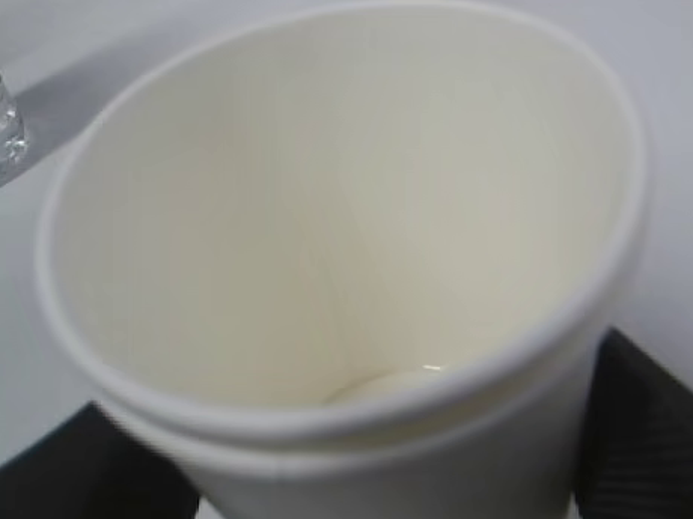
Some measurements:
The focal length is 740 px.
pixel (240,66) camera range (inches)	4.1
proximity winner pixel (5,360) vs pixel (687,316)	pixel (687,316)
pixel (609,473) depth value (inches)	4.0
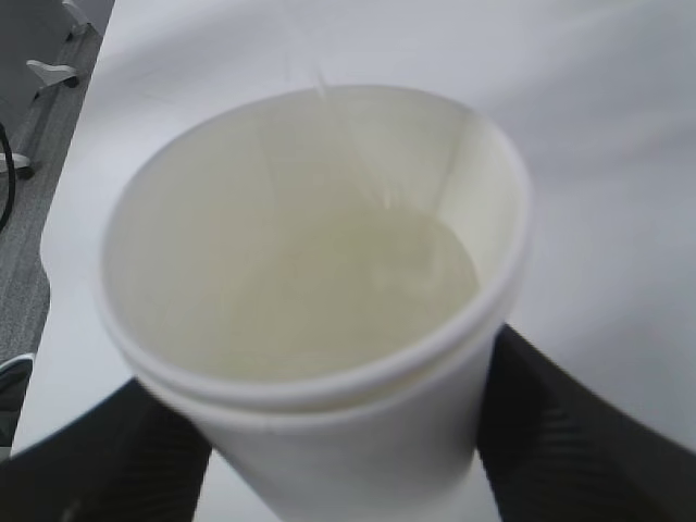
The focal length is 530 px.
pixel (77,62) camera range (inches)	78.7
proximity winner pixel (280,51) vs pixel (552,444)	pixel (552,444)
pixel (32,77) depth value (inches)	78.1
